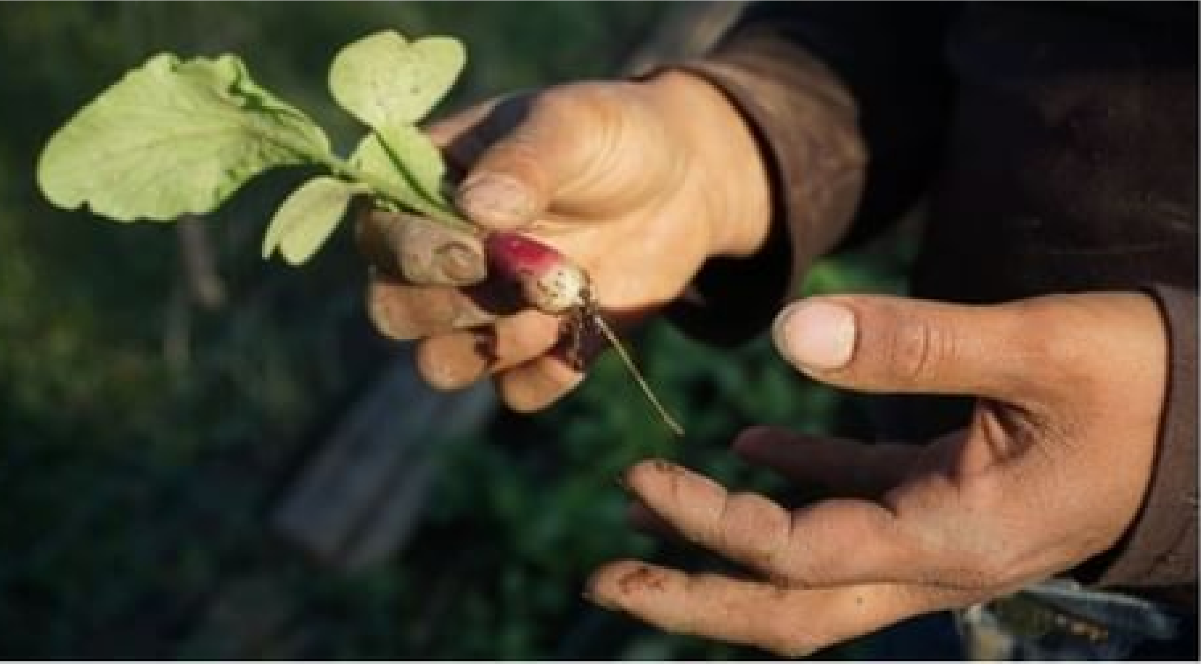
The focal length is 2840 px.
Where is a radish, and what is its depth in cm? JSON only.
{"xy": [561, 294], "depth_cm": 72.9}
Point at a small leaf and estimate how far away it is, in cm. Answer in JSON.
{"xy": [174, 141], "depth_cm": 71.6}
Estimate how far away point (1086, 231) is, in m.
0.780
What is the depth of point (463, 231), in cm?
73.4
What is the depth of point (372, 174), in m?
0.743
